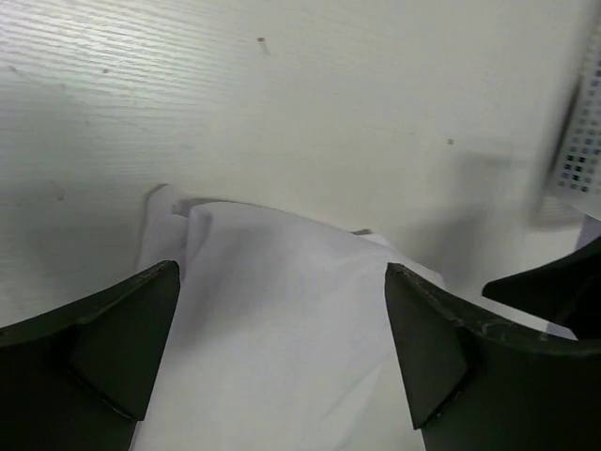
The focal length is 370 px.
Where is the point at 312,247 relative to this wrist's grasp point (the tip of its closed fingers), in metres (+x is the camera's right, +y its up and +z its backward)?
(0.020, 0.003, -0.134)

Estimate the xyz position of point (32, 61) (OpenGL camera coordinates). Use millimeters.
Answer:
(-117, 75, -163)

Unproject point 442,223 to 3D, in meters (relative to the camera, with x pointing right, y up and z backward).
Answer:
(0.150, 0.006, -0.369)

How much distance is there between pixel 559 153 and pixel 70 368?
538 millimetres

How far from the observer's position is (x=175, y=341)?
245 mm

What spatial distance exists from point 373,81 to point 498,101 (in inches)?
6.60

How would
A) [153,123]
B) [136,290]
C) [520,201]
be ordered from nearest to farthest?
1. [136,290]
2. [153,123]
3. [520,201]

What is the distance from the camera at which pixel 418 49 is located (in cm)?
28.0

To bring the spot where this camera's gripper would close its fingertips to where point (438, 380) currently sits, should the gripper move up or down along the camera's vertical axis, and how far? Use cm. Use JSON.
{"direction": "down", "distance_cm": 2.2}

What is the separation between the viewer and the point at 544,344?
6.9cm

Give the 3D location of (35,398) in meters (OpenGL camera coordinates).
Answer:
(-0.049, -0.032, -0.069)

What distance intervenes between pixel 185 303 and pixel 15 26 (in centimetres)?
16.4

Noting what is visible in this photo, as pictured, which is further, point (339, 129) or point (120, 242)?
point (339, 129)

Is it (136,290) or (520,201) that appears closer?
(136,290)

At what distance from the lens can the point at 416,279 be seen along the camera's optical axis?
12.1cm

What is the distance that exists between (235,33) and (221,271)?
0.14 meters

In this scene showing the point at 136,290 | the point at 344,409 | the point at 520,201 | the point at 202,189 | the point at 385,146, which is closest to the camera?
the point at 136,290

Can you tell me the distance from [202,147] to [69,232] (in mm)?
85

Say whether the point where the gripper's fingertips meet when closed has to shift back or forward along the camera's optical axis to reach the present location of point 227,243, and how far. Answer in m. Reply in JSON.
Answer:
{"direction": "forward", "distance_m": 0.091}

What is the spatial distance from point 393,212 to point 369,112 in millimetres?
94

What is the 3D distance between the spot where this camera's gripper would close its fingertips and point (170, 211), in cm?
10.0

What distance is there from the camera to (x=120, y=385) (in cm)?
10.2

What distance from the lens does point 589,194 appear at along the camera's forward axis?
41.4cm

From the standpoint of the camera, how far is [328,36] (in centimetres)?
23.7

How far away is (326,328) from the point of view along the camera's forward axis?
0.32 m

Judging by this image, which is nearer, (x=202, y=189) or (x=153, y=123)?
(x=153, y=123)

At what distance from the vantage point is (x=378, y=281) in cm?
34.0
